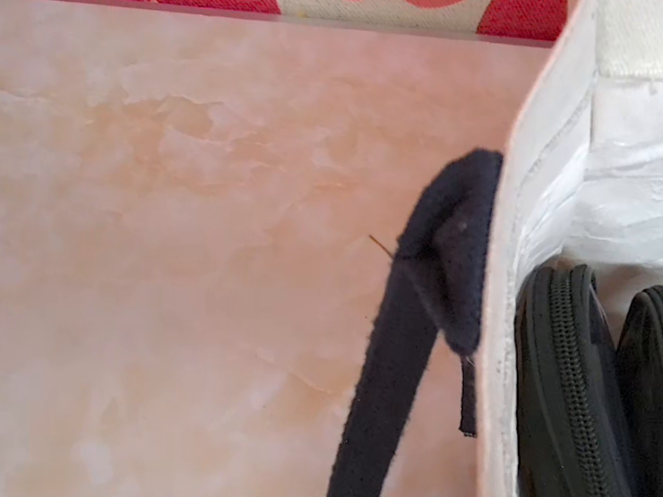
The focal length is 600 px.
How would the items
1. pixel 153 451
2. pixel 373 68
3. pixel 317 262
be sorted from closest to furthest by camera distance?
pixel 153 451, pixel 317 262, pixel 373 68

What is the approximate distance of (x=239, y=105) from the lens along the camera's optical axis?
1.438ft

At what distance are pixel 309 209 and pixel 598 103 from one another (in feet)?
0.89

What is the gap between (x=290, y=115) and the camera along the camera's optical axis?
0.43m

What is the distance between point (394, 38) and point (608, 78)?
34.4 cm

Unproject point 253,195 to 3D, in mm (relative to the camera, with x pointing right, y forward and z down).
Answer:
(-44, 405, -28)

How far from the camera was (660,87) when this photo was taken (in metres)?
0.13

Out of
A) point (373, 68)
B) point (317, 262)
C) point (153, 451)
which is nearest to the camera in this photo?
point (153, 451)

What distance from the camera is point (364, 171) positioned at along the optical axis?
407 millimetres

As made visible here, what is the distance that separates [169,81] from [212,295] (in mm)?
152

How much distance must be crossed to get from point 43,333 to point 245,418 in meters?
0.12

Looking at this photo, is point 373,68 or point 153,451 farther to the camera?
point 373,68

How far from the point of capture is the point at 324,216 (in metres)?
0.39

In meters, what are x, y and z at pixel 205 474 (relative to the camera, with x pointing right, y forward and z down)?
(-0.062, 0.325, 0.110)

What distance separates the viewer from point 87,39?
0.47 metres

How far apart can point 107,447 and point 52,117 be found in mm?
206

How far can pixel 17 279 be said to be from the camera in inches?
15.32

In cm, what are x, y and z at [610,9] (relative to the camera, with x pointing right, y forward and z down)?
(5.8, 12.1, -4.7)

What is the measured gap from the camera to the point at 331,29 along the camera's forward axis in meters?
0.47

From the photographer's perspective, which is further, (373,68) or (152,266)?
(373,68)

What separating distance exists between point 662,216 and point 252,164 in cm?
28.7

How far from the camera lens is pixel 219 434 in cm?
33.4
